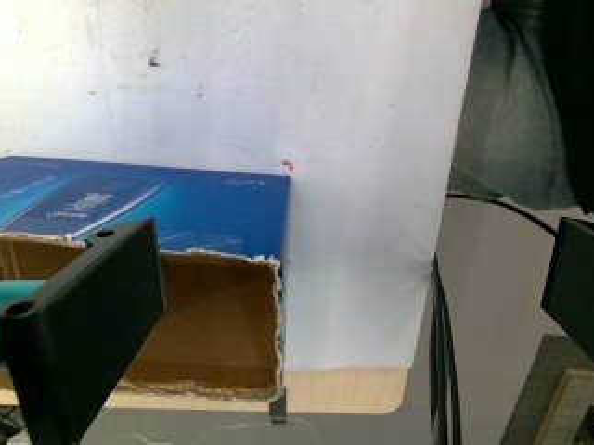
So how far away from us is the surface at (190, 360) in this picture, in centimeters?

Its depth is about 27.7 centimeters.

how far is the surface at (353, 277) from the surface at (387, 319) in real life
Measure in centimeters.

About 6.3 centimeters.

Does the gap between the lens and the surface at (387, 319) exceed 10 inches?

Yes

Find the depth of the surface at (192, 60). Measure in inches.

It's 13.0 inches away.

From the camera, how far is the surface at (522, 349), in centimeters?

The camera is 121.2 centimeters from the surface at (522, 349).

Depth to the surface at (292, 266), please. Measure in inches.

The surface at (292, 266) sits about 15.6 inches away.

